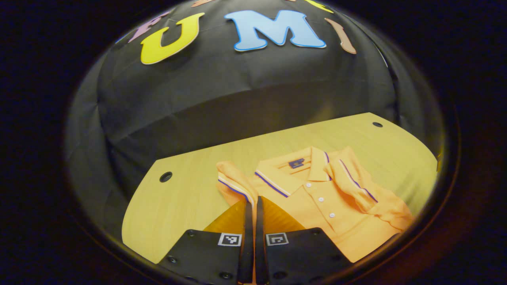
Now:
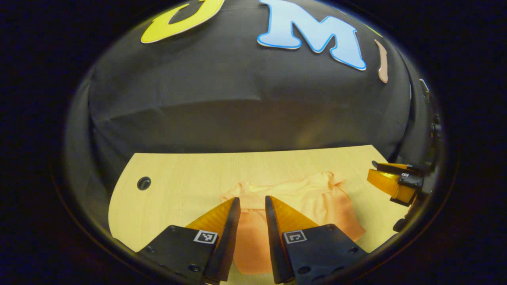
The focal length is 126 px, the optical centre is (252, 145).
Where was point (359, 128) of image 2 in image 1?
[348, 96]
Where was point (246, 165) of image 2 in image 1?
[255, 145]
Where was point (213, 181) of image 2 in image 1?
[228, 162]
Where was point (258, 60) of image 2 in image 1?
[240, 62]
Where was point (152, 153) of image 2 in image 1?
[171, 157]
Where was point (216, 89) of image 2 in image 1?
[215, 90]
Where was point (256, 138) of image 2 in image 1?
[258, 123]
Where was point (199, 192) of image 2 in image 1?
[217, 171]
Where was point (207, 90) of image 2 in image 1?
[208, 92]
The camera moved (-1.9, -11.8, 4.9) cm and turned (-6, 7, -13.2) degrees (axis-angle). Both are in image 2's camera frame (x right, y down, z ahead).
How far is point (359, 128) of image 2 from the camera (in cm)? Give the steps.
Same point in image 1: (348, 96)
Lens distortion: too large to triangulate
Depth by eye ~ 39.9 cm
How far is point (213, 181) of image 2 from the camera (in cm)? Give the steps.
Same point in image 1: (228, 162)
Lens distortion: too large to triangulate
Depth by eye ~ 32.2 cm
